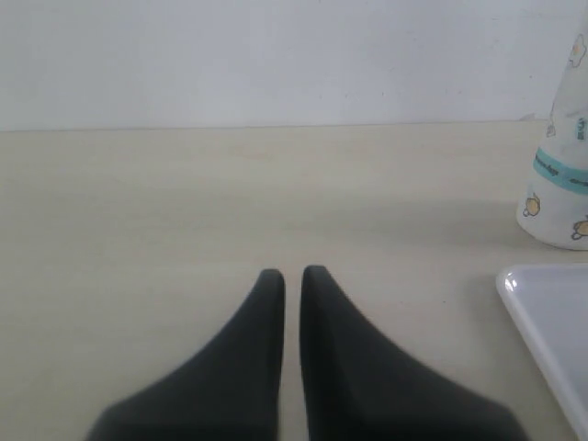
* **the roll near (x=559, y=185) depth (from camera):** 402 mm
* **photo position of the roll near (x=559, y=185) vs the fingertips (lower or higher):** Higher
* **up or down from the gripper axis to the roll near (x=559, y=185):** Down
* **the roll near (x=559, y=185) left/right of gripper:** Right
